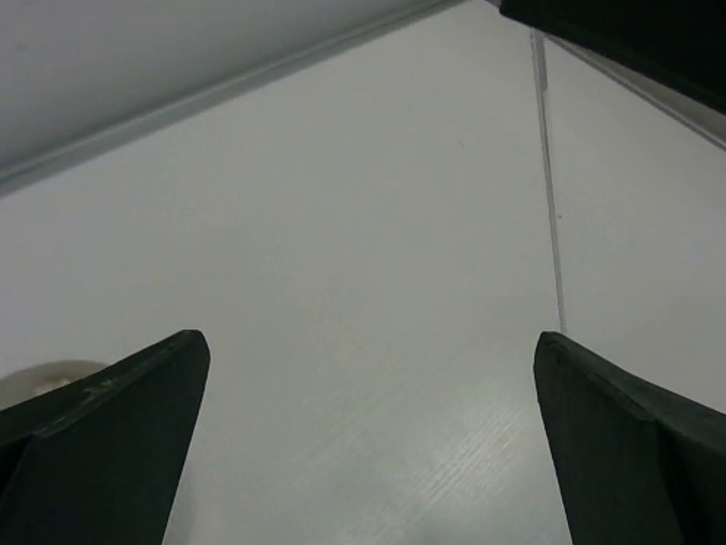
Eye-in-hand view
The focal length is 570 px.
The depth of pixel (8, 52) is 0.558 meters.
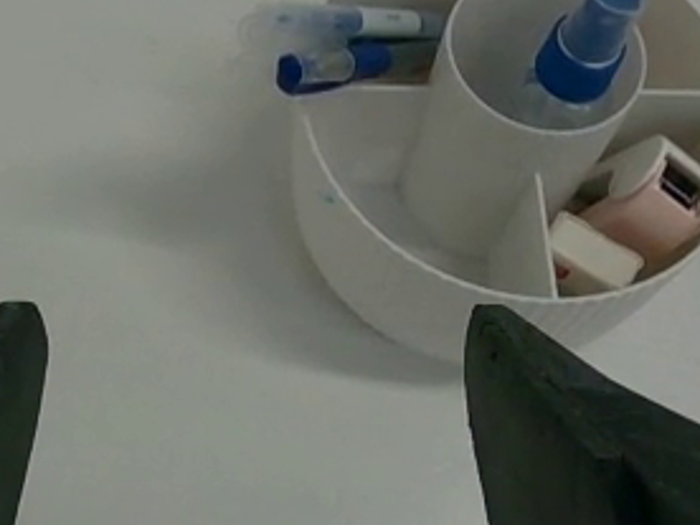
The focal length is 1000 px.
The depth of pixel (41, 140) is 0.397 meters.
